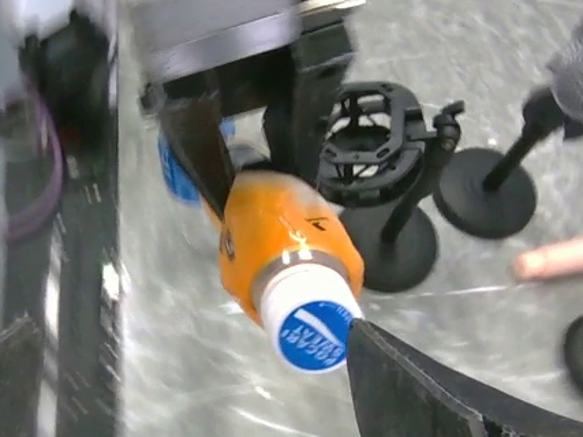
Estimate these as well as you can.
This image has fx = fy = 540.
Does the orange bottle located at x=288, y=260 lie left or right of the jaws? right
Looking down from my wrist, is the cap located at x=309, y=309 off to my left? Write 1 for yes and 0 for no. 0
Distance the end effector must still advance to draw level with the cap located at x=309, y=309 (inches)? 0.3
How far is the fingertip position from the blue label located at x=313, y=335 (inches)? 1.4
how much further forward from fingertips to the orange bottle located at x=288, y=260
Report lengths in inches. 1.3
